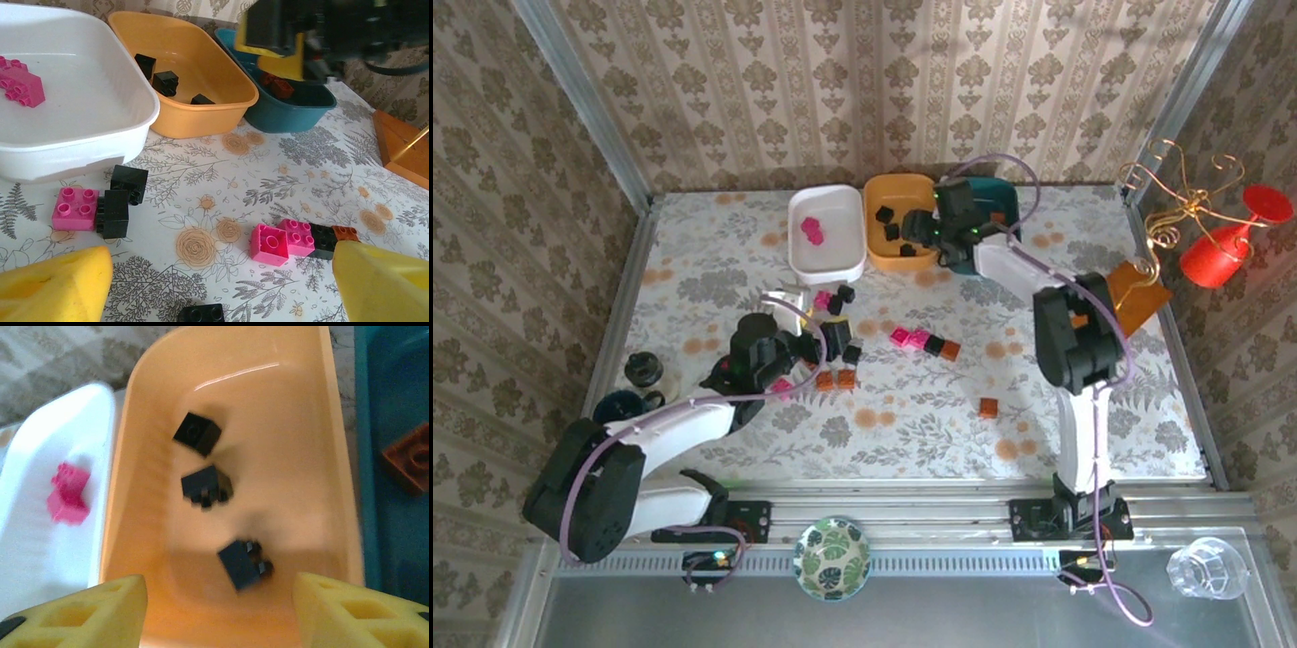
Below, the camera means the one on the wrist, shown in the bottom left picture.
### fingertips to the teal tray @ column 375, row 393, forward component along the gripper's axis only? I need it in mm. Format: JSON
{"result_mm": 135}

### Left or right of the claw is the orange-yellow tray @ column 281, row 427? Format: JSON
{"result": "right"}

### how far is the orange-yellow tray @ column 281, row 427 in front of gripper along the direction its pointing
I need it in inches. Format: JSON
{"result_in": 6}

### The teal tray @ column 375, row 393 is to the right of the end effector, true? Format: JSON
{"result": true}

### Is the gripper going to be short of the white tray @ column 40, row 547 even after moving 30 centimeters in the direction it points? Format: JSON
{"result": false}

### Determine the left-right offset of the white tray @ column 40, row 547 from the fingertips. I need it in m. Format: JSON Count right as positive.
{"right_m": -0.20}

